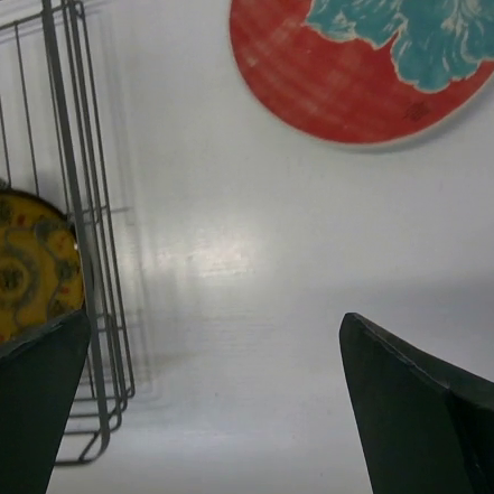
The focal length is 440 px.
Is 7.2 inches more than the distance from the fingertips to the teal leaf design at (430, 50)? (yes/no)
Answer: no
